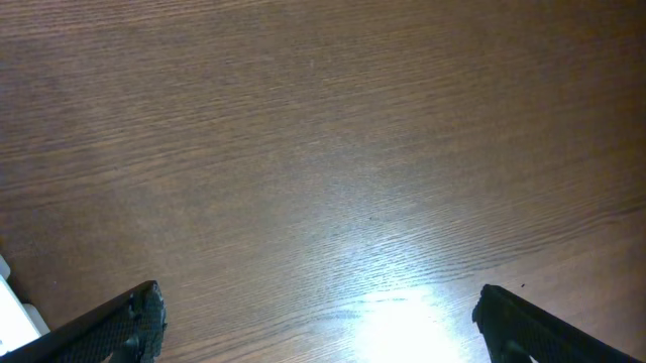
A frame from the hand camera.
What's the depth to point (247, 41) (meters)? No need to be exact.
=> Approximately 0.24 m.
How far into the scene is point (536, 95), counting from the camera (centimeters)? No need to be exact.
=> Approximately 31 cm.
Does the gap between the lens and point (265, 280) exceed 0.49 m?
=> No.
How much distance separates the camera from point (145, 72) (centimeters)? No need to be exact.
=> Approximately 22 cm.
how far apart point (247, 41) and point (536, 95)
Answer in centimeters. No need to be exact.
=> Approximately 27 cm.
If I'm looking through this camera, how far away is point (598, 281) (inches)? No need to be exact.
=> Approximately 15 in.
